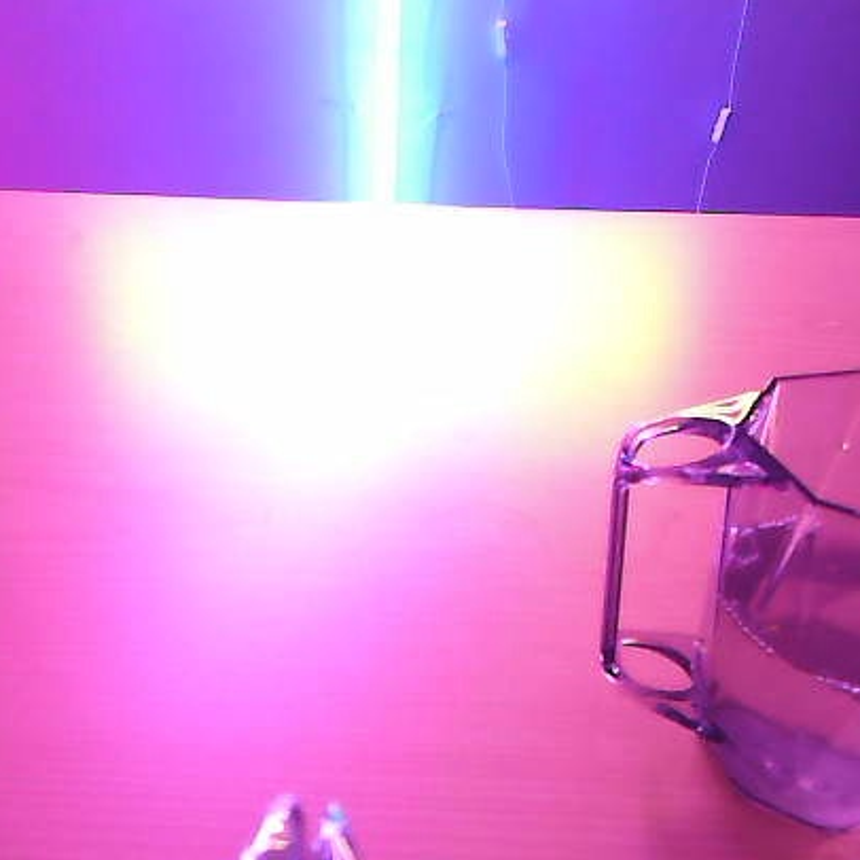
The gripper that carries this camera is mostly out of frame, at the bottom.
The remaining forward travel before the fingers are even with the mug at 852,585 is 4 inches.
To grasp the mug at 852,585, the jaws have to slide right.
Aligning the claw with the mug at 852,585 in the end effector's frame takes 4 inches to the right and 2 inches down.
